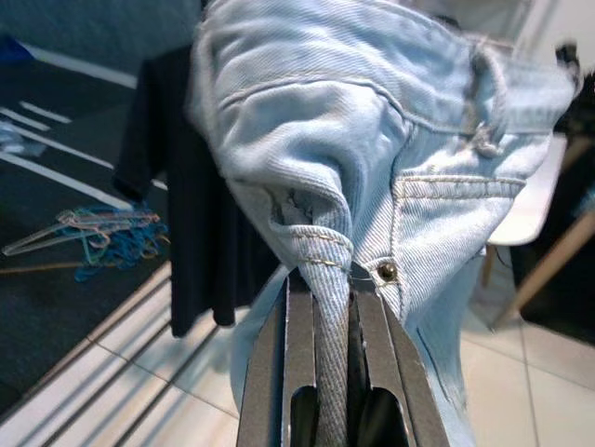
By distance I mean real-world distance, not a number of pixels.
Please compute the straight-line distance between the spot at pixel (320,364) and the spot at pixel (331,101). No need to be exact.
3 inches
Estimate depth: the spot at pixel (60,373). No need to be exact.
34 inches
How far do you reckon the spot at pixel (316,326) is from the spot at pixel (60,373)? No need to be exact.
40 inches
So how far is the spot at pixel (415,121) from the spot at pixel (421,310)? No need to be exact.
3 inches
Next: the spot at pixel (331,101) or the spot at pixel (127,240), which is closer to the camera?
The spot at pixel (331,101)
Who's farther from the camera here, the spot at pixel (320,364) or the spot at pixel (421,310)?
The spot at pixel (421,310)
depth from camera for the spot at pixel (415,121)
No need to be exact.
5 inches
